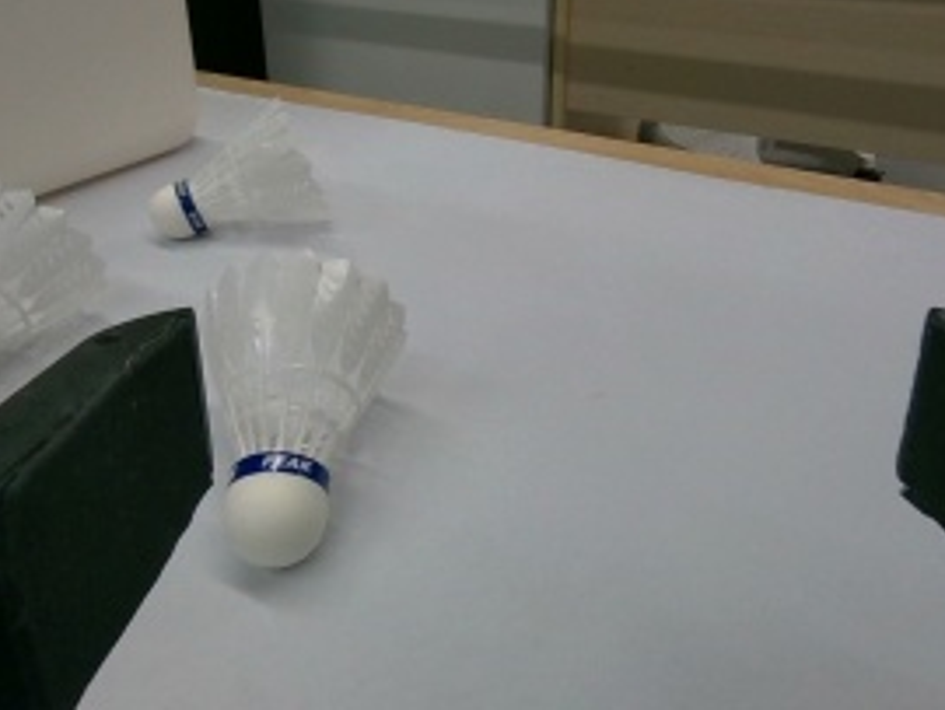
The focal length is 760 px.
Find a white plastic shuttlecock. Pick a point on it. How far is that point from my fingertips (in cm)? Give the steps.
Where the fingertips would meet: at (545, 334), depth: about 11.2 cm
White plastic shuttlecock: at (302, 316), depth: about 21.1 cm
Ahead = object depth - fingertip depth = 21.1 - 11.2 = 9.9 cm
Right of the fingertips: about -5.9 cm
Down from the fingertips: about 0.1 cm
Straight-line distance = sqrt(ahead^2 + right^2 + down^2) = sqrt(9.9^2 + (-5.9)^2 + 0.1^2) = 11.5 cm
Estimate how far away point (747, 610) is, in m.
0.18
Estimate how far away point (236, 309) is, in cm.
21.5
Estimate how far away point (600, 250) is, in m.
0.35
